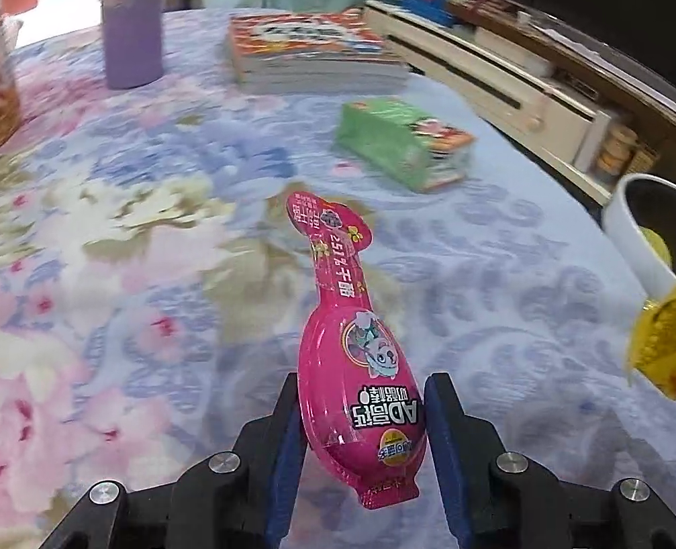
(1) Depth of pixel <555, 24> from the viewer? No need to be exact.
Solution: 107 centimetres
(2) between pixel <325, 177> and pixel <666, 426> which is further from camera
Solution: pixel <325, 177>
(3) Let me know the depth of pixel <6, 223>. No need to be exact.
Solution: 21 centimetres
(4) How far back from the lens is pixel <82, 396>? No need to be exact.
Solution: 15 centimetres
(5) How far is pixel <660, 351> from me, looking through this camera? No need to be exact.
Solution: 12 centimetres
